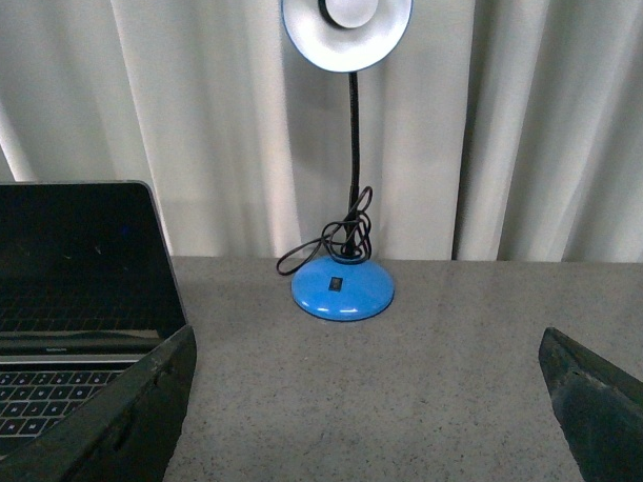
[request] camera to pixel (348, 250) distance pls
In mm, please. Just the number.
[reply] 588
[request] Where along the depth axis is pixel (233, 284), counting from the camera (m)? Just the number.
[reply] 0.592
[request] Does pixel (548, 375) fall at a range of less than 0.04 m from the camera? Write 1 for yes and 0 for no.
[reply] 0
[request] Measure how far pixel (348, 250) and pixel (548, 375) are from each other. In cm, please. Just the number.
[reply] 49.3
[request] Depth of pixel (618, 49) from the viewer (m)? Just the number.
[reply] 0.486
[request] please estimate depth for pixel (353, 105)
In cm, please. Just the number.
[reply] 49.4
